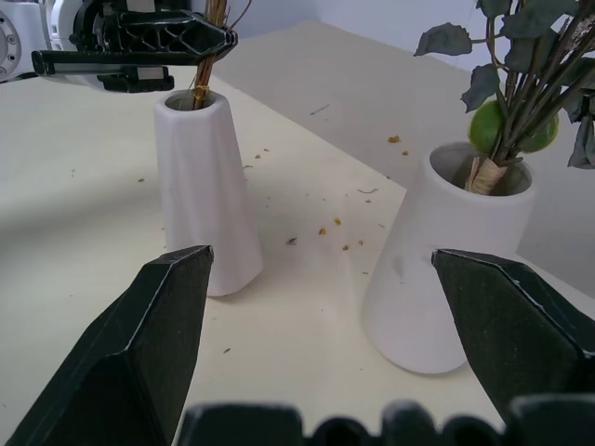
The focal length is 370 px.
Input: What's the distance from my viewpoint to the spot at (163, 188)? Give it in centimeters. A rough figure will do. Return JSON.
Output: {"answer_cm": 24}
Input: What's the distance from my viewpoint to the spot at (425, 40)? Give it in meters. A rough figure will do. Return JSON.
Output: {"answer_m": 0.15}
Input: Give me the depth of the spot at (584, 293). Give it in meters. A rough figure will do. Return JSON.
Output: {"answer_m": 0.31}
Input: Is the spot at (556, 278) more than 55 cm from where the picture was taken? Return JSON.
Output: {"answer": false}
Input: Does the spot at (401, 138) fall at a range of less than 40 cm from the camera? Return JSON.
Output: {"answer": false}
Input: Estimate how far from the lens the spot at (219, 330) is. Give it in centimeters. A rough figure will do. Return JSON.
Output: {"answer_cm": 28}
